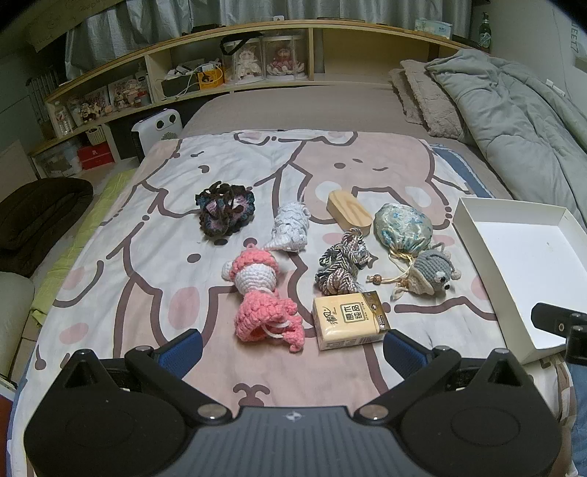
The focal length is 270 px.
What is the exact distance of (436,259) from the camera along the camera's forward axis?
29.3cm

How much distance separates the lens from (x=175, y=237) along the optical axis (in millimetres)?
384

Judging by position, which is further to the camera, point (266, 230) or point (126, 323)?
point (266, 230)

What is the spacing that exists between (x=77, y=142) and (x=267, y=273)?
1.56 metres

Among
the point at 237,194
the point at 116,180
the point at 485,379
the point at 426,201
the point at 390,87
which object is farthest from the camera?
the point at 390,87

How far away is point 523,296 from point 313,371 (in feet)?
1.05

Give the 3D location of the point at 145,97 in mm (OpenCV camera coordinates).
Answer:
(-677, -778, 935)

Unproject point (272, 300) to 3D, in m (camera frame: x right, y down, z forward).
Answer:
(-0.020, 0.030, 0.256)

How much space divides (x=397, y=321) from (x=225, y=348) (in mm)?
193

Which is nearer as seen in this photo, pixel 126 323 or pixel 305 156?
pixel 126 323

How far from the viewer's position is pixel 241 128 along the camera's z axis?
2.220ft

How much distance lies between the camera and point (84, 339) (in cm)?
25.4

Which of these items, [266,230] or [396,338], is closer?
[396,338]

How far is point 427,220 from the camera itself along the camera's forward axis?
1.228ft

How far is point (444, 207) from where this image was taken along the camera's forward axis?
427 millimetres

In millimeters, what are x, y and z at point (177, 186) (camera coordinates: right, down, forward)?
(-222, -156, 473)

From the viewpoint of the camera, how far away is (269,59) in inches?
36.83

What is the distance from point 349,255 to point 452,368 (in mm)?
243

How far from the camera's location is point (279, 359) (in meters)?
0.26

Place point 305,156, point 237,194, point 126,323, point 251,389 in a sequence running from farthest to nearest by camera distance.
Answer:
1. point 305,156
2. point 237,194
3. point 126,323
4. point 251,389

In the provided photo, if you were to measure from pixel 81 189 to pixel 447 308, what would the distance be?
49.16 inches

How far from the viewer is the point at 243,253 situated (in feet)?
0.96

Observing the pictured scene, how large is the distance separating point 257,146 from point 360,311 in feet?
1.51
